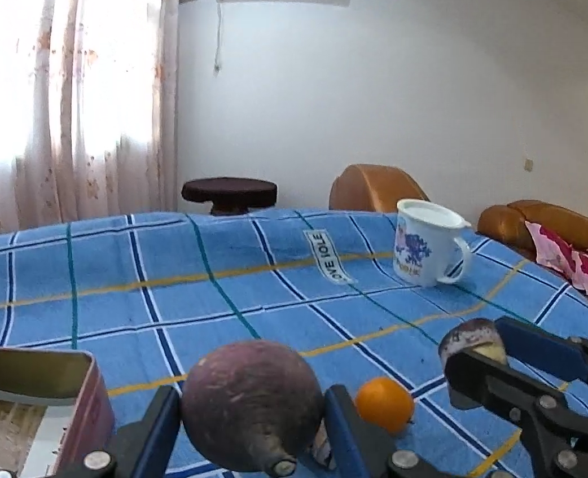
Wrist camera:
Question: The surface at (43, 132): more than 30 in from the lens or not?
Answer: yes

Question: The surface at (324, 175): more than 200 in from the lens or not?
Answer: no

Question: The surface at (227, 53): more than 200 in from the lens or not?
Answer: no

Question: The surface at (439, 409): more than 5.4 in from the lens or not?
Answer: yes

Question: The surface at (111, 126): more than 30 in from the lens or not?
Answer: yes

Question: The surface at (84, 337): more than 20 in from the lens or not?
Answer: no

